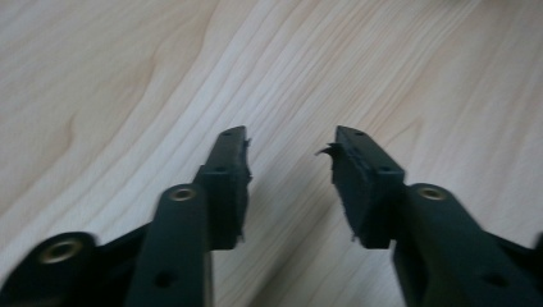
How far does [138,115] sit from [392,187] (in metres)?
0.117

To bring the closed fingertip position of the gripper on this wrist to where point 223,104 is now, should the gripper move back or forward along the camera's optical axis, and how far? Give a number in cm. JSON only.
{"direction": "forward", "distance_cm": 2.6}

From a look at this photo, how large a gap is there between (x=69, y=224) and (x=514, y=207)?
182mm

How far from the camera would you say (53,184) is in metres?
0.119

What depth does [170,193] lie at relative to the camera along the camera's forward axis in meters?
0.074

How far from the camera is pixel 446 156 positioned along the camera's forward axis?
0.124 m

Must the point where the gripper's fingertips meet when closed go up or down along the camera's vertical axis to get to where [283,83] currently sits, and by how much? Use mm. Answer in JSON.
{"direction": "up", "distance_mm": 38}

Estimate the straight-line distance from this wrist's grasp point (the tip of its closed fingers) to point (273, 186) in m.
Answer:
0.017

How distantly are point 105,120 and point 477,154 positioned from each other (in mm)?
174

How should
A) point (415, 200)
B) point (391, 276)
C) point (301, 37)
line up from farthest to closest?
point (301, 37) > point (391, 276) > point (415, 200)

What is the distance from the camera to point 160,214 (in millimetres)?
66

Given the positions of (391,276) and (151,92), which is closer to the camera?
(391,276)

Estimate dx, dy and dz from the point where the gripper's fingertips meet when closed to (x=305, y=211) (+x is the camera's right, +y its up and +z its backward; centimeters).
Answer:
(0.4, -2.2, -0.2)

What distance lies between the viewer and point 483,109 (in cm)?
13.5

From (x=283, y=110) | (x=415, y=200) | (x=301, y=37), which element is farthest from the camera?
(x=301, y=37)

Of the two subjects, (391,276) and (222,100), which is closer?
(391,276)

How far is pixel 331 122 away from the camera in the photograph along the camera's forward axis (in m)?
0.132

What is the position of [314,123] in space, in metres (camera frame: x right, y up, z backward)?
(0.020, 0.014, -0.132)

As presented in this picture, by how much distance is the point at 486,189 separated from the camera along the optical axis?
0.385ft

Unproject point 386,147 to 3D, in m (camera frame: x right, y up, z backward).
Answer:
(0.052, 0.003, -0.126)

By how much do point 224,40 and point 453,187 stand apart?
0.136 meters

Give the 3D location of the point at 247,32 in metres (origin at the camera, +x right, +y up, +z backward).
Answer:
(-0.014, 0.069, -0.158)

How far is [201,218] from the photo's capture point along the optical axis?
0.210 ft

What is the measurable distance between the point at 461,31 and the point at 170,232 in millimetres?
186

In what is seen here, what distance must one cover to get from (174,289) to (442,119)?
136 mm

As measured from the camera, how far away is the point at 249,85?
14.2cm

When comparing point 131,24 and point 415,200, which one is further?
point 131,24
